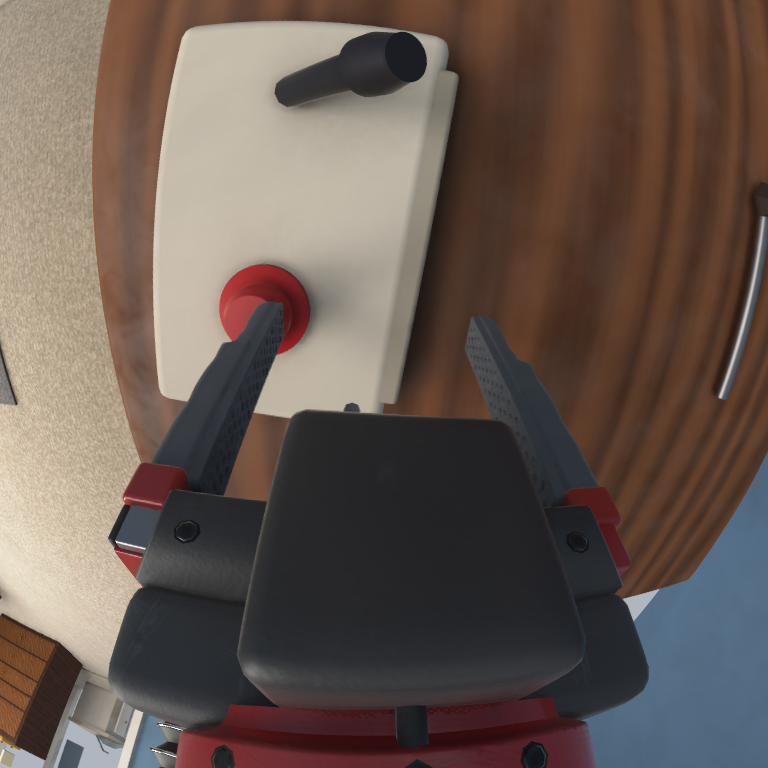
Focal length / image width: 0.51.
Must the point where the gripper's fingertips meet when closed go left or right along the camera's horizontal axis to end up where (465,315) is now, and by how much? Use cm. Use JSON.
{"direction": "right", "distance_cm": 5.5}

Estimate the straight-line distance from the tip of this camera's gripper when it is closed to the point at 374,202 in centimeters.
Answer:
6.0

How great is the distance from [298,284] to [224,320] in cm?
4.0

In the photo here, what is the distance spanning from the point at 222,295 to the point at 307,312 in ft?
0.149

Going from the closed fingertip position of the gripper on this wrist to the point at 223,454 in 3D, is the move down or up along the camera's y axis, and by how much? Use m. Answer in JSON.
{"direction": "down", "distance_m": 0.043}

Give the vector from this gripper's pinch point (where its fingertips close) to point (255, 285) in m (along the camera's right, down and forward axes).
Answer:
(-0.056, -0.020, 0.003)

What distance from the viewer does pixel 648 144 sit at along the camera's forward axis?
185mm

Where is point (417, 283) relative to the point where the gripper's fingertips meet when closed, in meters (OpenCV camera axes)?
(0.020, -0.024, 0.020)

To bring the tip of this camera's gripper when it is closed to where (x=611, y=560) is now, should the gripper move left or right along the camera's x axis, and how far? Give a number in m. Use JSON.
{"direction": "right", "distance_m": 0.044}

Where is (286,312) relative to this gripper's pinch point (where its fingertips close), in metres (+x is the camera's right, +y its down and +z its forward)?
(-0.042, -0.008, 0.007)

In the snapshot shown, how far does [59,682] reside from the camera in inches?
80.23

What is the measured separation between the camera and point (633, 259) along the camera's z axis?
0.725 ft

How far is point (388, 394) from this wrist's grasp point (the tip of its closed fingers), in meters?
0.056

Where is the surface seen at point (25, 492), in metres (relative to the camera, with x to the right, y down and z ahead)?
(-1.860, 0.563, 1.350)

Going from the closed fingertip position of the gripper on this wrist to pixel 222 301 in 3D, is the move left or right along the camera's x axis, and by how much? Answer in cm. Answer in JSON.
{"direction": "left", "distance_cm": 7.9}

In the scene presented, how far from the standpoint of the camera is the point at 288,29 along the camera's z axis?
127mm

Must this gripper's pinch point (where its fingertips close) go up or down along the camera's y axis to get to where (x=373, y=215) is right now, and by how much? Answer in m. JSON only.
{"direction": "up", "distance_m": 0.054}

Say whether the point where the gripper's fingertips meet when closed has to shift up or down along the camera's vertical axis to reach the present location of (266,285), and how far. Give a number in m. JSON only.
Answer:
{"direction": "up", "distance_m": 0.021}

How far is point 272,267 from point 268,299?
0.069 ft

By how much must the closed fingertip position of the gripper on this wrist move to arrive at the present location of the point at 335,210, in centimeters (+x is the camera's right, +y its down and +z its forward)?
(-2.0, -5.6, 0.3)
